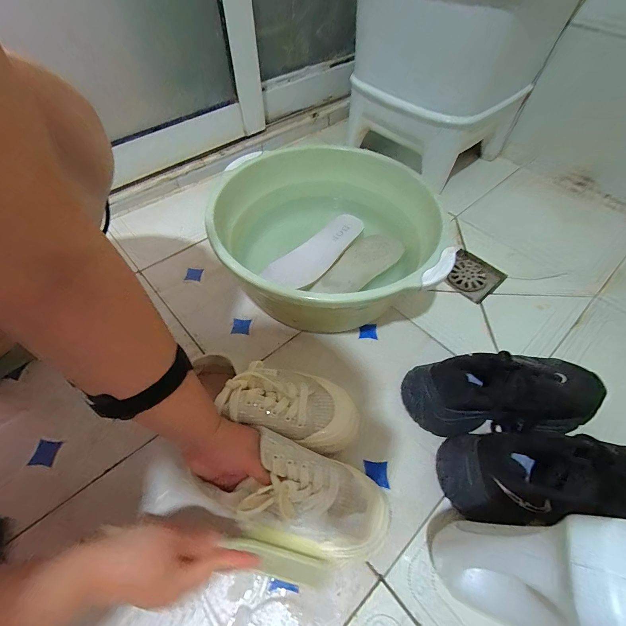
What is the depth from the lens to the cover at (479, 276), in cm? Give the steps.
Edges: (457, 251), (504, 281)
True span across the line of sight ~ 11.2 cm
Apparent span = sqrt((504 - 457)**2 + (281 - 251)**2) = 56 px
Focal length ~ 320 px
Distance = focal length * true span / apparent span = 320 * 11.2 / 56 = 64.0 cm
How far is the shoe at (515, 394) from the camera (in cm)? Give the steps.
Edges: (400, 395), (606, 389)
True span across the line of sight ~ 27.6 cm
Apparent span = sqrt((606 - 400)**2 + (395 - 389)**2) = 206 px
Distance = focal length * true span / apparent span = 320 * 27.6 / 206 = 42.9 cm
